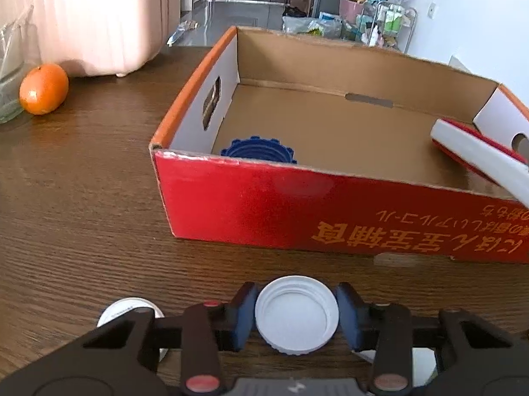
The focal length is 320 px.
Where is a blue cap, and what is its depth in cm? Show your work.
Pixel: (255, 146)
Edge pixels: (230, 145), (293, 152)
Span in the image = sqrt((293 - 230)^2 + (152 - 145)^2) = 63 px
Real span ≈ 4.7 cm
Depth = focal length * real span / span in the image = 320 * 4.7 / 63 = 23.9 cm
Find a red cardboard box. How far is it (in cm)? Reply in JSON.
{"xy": [370, 185], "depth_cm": 15.3}
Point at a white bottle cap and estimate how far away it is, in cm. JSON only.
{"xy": [296, 309], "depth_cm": 14.5}
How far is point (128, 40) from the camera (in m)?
0.292
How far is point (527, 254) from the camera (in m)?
0.208
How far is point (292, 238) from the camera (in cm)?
19.0
